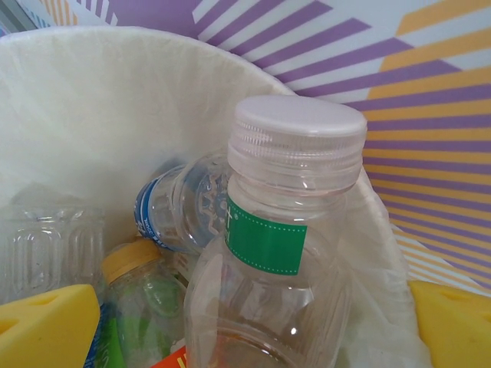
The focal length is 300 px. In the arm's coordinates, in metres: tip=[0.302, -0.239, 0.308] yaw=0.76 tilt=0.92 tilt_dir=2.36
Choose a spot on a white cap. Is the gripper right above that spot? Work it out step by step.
White cap: at (295, 143)
Where the gripper would land: (248, 302)
Gap right in the picture ~ 0.016 m
Gap up in the picture ~ 0.040 m
Picture right, in the arm's axes = (cos(yaw), sin(yaw)) = (cos(0.76), sin(0.76)) = (0.725, 0.689)
Picture up, in the arm's axes = (-sin(yaw), cos(yaw)) = (-0.689, 0.725)
Move = gap right * picture right + gap up * picture up = 0.016 * (0.725, 0.689) + 0.040 * (-0.689, 0.725) = (-0.016, 0.040) m
Goal = tip + move = (0.302, -0.239) + (-0.016, 0.040) = (0.286, -0.199) m
Length of the move = sqrt((-0.016)**2 + 0.040**2) = 0.043 m
Lined up (within 0.02 m)? 0.043 >= 0.02, so no
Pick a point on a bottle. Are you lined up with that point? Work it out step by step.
Bottle: at (268, 297)
Where the gripper would land: (248, 302)
Gap right in the picture ~ 0.007 m
Gap up in the picture ~ 0.002 m
Picture right, in the arm's axes = (cos(yaw), sin(yaw)) = (cos(0.76), sin(0.76)) = (0.725, 0.689)
Picture up, in the arm's axes = (-sin(yaw), cos(yaw)) = (-0.689, 0.725)
Move = gap right * picture right + gap up * picture up = 0.007 * (0.725, 0.689) + 0.002 * (-0.689, 0.725) = (0.004, 0.006) m
Goal = tip + move = (0.302, -0.239) + (0.004, 0.006) = (0.306, -0.233) m
Length of the move = sqrt(0.004**2 + 0.006**2) = 0.007 m
Lined up (within 0.02 m)? 0.007 < 0.02, so yes
